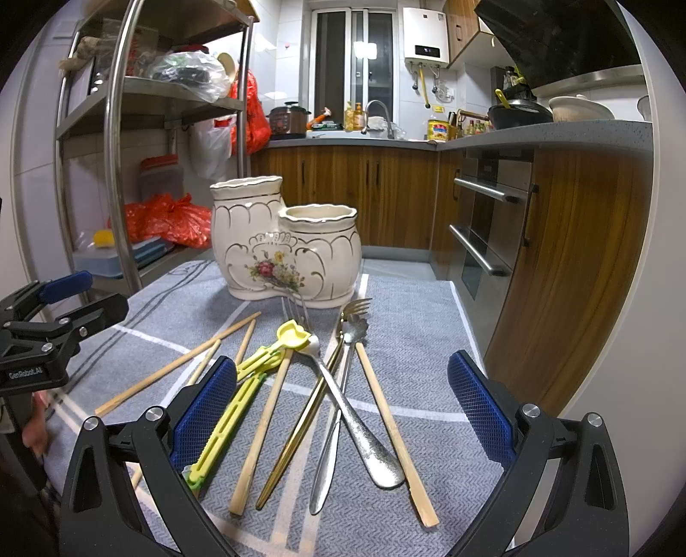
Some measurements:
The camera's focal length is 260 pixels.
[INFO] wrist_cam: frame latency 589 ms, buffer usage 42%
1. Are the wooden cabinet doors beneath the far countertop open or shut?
Shut
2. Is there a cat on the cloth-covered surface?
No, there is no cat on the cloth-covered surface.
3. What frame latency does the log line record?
589 ms
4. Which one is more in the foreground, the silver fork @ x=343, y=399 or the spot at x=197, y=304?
the silver fork @ x=343, y=399
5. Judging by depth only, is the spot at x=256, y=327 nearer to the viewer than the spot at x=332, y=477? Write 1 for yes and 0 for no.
0
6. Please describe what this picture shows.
The picture shows a kitchen in which chopsticks and metal cutlery lie on a grey cloth in front of a cream ceramic holder with a floral design, with gripper jaws visible at the edges.
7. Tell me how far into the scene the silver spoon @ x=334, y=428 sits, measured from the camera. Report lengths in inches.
5.9 in
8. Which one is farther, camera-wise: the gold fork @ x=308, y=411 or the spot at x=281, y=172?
the spot at x=281, y=172
